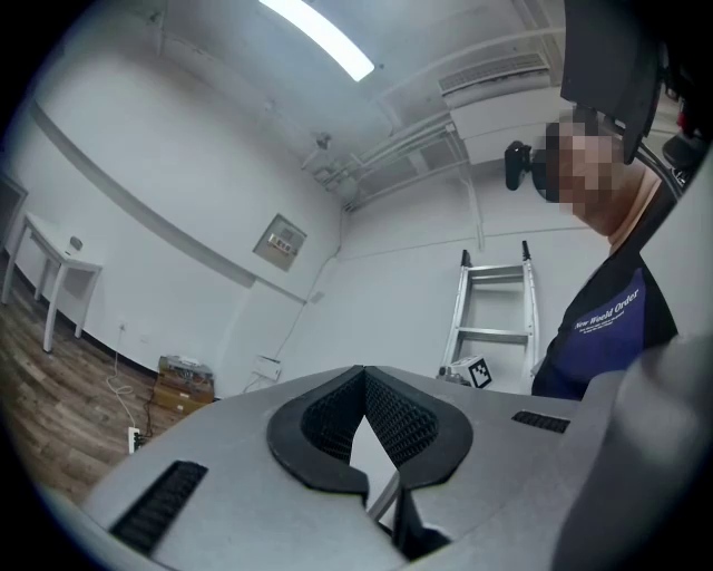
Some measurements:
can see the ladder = yes
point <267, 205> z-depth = 178 centimetres
